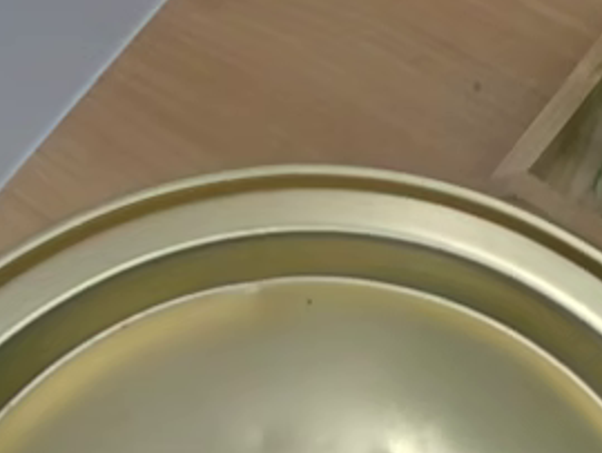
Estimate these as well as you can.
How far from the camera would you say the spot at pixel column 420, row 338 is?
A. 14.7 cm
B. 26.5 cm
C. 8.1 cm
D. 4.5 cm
A
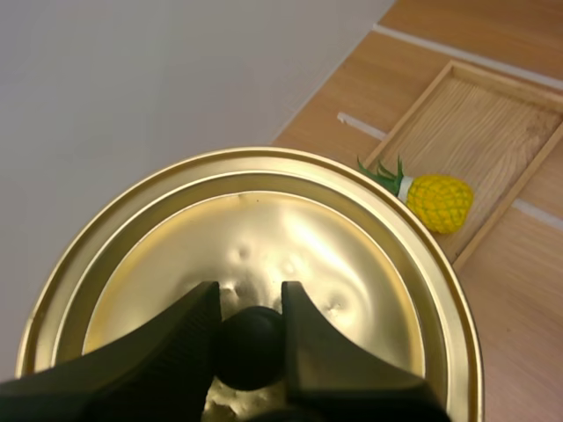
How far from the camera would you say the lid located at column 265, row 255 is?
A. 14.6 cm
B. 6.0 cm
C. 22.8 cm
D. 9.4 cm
A
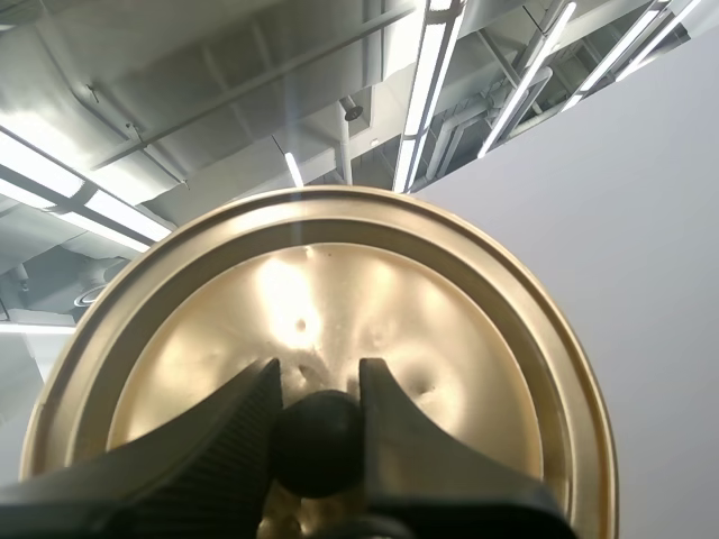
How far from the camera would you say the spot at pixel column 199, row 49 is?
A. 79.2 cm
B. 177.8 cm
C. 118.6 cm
B
